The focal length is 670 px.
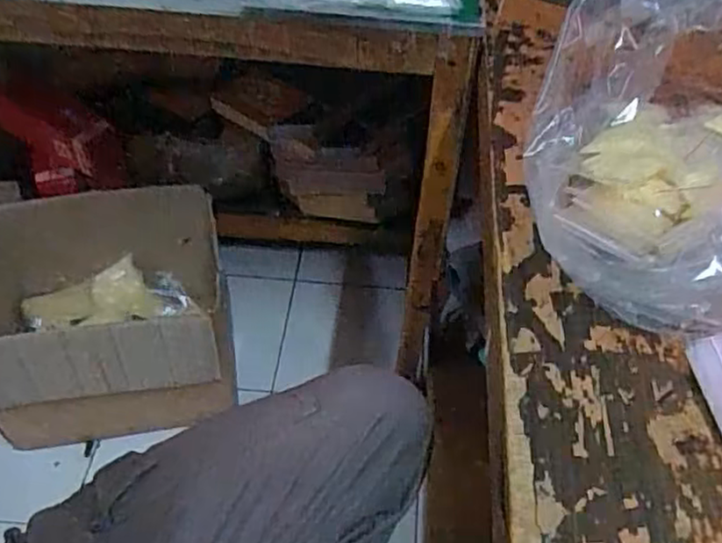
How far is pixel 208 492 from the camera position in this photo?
0.501 m

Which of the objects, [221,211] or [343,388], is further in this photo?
[221,211]

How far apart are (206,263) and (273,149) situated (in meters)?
0.273

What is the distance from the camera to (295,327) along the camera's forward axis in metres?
1.635

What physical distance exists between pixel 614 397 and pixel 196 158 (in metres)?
1.221

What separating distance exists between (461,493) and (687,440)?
0.782 m

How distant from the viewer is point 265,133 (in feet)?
4.562

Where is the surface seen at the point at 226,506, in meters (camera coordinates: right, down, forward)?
(-0.099, 0.174, 0.497)

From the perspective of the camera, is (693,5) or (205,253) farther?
(205,253)

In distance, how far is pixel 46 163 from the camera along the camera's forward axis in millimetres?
1393

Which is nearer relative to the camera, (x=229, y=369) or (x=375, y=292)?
(x=229, y=369)

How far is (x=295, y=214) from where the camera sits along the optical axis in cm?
153.9

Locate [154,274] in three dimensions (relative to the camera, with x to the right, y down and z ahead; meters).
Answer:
(-0.420, 0.007, 1.392)

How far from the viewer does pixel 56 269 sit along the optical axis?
1.406 metres

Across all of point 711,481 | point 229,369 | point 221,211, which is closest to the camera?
point 711,481

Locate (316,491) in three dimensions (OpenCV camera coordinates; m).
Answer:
(-0.034, 0.171, 0.519)

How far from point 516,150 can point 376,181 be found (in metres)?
0.835

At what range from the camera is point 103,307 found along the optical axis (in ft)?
4.535

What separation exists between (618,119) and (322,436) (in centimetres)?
37.0

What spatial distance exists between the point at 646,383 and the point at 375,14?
0.492 metres

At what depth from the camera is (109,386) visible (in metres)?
1.156

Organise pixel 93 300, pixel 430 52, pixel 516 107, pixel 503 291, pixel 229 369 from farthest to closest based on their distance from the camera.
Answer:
pixel 93 300, pixel 229 369, pixel 430 52, pixel 516 107, pixel 503 291

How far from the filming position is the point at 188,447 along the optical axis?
1.716ft
